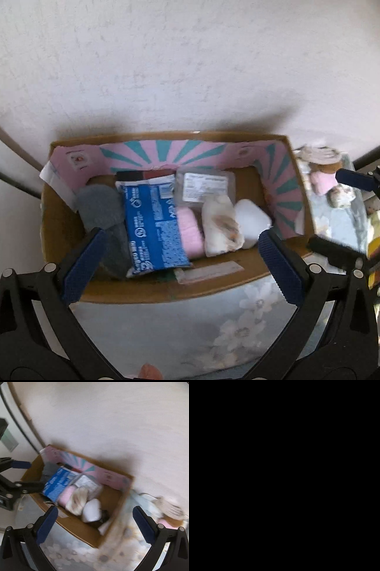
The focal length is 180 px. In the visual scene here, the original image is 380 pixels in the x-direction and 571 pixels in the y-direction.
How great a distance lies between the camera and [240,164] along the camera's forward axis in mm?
314

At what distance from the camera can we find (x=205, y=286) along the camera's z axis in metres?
0.17

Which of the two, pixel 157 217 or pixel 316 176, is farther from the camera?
pixel 316 176

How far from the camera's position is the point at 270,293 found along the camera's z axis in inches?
11.22

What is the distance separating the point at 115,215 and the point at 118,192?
1.29 inches

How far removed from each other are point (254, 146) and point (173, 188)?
0.14 m

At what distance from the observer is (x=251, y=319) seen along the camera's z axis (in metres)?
0.26

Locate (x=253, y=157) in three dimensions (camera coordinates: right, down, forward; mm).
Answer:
(112, -57, 301)

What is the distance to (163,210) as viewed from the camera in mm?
242

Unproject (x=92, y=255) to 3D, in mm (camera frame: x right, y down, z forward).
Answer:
(-55, 38, 88)

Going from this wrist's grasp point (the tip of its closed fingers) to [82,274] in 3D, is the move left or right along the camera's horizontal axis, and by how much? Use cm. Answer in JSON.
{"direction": "left", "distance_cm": 5.0}

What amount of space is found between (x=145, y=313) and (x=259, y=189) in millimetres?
304

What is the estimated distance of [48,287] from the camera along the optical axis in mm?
49

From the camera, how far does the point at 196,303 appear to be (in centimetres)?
26.2

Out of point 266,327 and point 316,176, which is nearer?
point 266,327

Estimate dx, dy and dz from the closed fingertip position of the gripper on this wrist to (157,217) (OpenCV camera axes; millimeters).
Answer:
(-38, 3, 105)

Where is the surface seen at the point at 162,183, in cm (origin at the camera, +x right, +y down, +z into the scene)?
(-4.0, -1.0, 26.1)

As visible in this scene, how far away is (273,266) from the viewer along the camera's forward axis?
0.09m

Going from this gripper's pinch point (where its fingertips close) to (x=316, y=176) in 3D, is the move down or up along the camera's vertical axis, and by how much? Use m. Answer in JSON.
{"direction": "up", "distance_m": 0.068}

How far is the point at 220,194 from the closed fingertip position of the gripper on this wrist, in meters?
0.16

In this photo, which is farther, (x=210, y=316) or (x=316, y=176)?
(x=316, y=176)

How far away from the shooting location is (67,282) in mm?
59

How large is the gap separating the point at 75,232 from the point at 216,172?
23.9 centimetres

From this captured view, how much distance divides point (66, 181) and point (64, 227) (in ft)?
0.21

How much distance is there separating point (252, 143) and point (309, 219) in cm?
14.6
